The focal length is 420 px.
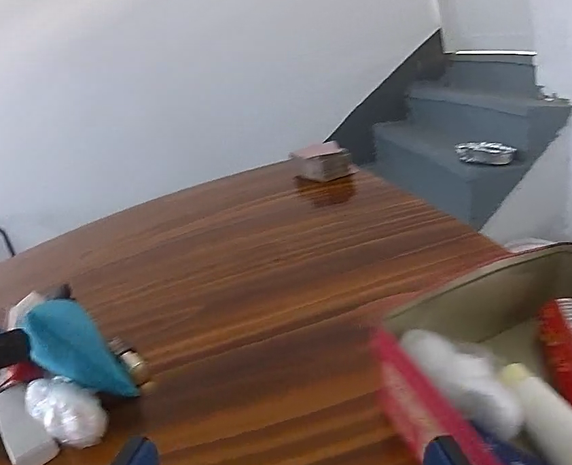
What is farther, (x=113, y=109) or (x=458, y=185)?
(x=113, y=109)

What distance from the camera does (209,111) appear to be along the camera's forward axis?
73.85 inches

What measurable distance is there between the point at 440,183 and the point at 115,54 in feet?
4.88

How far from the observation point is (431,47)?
6.360 feet

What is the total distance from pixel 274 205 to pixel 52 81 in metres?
1.66

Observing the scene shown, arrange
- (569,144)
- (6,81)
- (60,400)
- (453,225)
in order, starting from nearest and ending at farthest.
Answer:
(60,400) < (453,225) < (569,144) < (6,81)

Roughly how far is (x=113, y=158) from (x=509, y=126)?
5.451ft

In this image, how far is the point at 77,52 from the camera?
5.409 feet

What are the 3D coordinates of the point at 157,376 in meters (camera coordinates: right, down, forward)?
(-0.100, 0.108, 0.298)

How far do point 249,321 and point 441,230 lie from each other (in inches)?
9.19

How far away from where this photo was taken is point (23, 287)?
1.917ft

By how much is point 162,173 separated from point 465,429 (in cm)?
194.5

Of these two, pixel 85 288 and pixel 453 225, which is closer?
pixel 453 225

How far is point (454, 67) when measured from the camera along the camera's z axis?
6.257ft

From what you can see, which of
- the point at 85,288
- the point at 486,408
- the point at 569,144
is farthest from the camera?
the point at 569,144

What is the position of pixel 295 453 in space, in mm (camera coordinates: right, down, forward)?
(5, 121, 208)

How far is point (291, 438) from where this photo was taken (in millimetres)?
219

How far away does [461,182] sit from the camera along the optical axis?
50.20 inches

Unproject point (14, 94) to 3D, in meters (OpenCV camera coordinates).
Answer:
(-1.271, -0.748, 1.635)

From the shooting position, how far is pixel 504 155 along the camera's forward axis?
1199 millimetres

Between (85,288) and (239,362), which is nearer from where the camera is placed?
(239,362)

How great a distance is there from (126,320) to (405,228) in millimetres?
314

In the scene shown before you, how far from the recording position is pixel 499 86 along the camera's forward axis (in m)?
1.58
